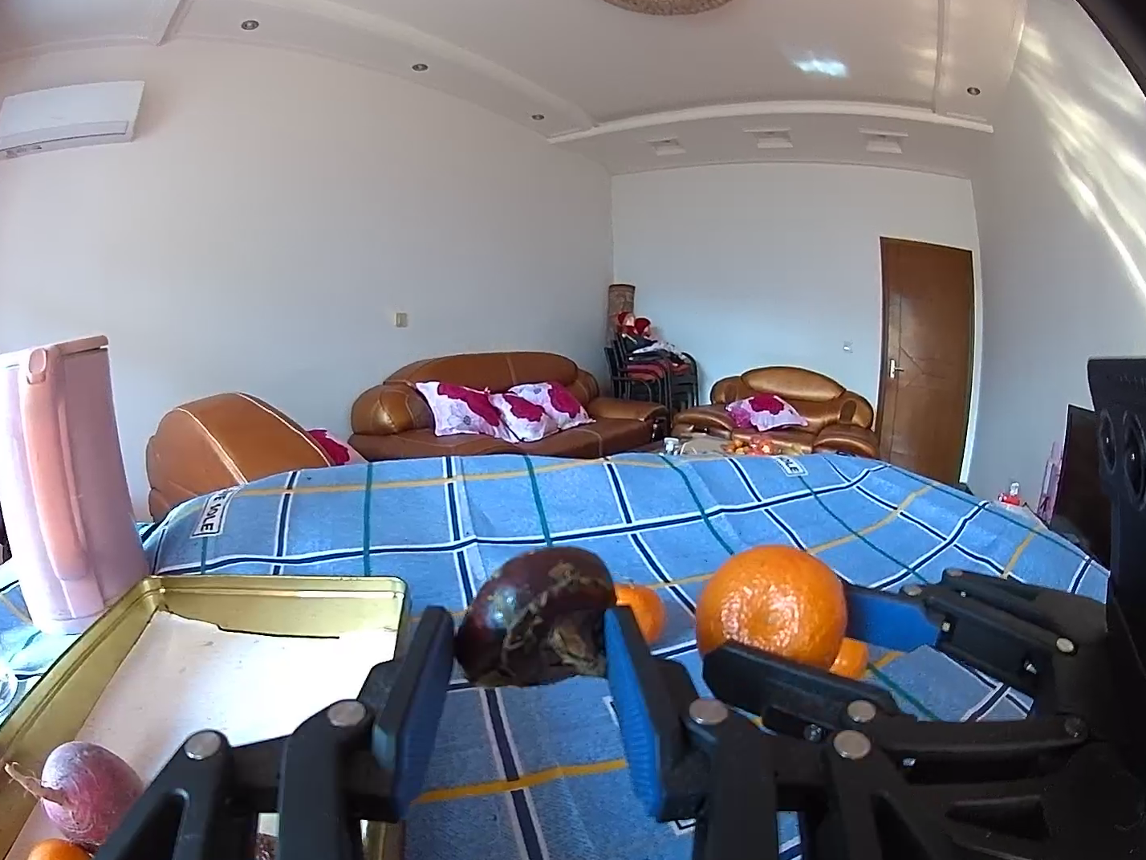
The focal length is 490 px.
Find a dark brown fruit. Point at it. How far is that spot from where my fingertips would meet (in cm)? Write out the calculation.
Where the fingertips would meet: at (525, 622), depth ≈ 13.1 cm
Dark brown fruit: at (534, 621), depth ≈ 11.0 cm
Ahead = object depth − fingertip depth = 11.0 − 13.1 = -2.1 cm
Right of the fingertips ≈ 0.2 cm
Down from the fingertips ≈ -0.6 cm
Distance = √(ahead² + right² + down²) = √((-2.1)² + 0.2² + (-0.6)²) = 2.2 cm
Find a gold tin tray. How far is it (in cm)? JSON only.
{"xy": [276, 604], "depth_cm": 27.7}
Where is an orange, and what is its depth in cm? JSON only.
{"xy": [780, 600], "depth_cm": 12.0}
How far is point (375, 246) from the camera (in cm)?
254.9
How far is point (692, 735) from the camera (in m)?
0.073
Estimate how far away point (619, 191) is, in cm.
416.7
